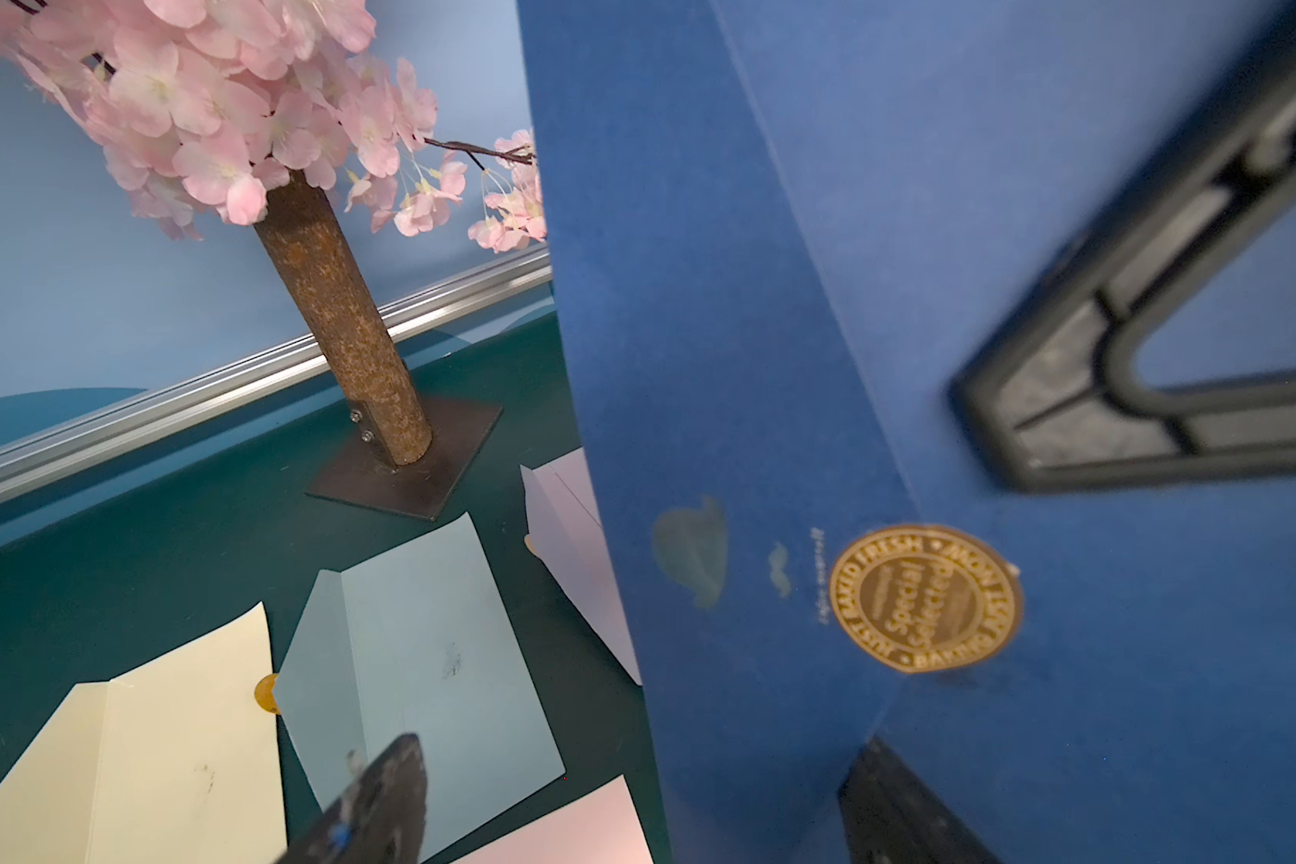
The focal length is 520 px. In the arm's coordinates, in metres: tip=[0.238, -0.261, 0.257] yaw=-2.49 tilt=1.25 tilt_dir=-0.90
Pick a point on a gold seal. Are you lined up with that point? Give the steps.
Gold seal: pixel (923, 598)
Where the gripper would land if it went straight down: below the picture
Error right in the picture ≈ 0.042 m
Error up in the picture ≈ 0.004 m
Picture right, in the arm's axes = (cos(yaw), sin(yaw)) = (cos(-2.49), sin(-2.49)) = (-0.795, -0.606)
Picture up, in the arm's axes = (-sin(yaw), cos(yaw)) = (0.606, -0.795)
Move = error right * picture right + error up * picture up = 0.042 * (-0.795, -0.606) + 0.004 * (0.606, -0.795) = (-0.031, -0.029) m
Target = tip + move = (0.238, -0.261) + (-0.031, -0.029) = (0.207, -0.290) m
Length of the move = sqrt((-0.031)^2 + (-0.029)^2) = 0.042 m
Lined up (within 0.02 m)? 0.042 >= 0.02, so no
